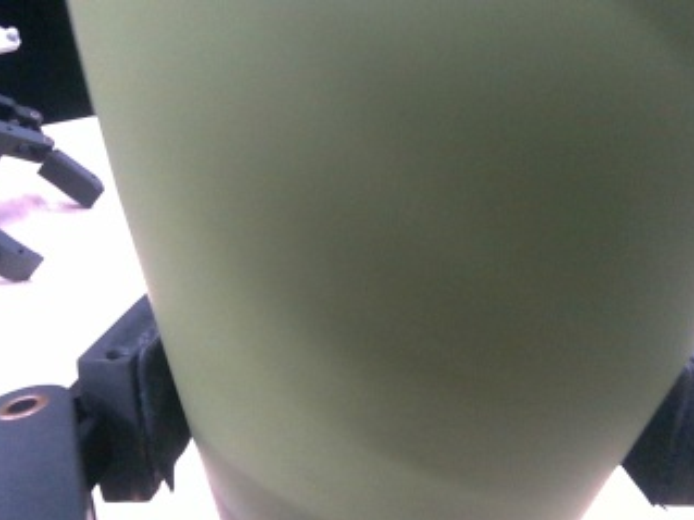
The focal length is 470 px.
Seen from the camera, the green bottle at 425,238 lies at a depth of 0.04 m.
Seen from the camera, the spot at 33,344 lies at a depth of 0.23 m.
Seen from the camera, the spot at 120,481 lies at a depth of 0.07 m.
Seen from the camera, the spot at 416,481 lies at a depth of 0.06 m.
Seen from the camera, the spot at 112,455 lies at a depth of 0.07 m.
